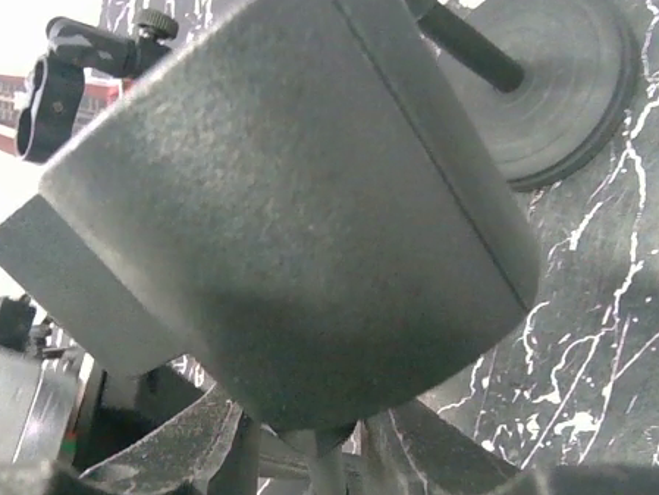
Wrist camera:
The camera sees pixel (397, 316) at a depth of seven centimetres.
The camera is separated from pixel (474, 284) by seven centimetres.
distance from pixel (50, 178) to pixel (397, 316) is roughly four centimetres
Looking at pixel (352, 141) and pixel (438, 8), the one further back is pixel (438, 8).
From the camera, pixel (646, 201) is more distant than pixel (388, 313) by twenty-two centimetres.
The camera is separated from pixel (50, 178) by six centimetres.
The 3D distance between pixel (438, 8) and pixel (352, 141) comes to twenty-two centimetres.
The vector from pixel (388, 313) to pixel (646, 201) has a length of twenty-seven centimetres.
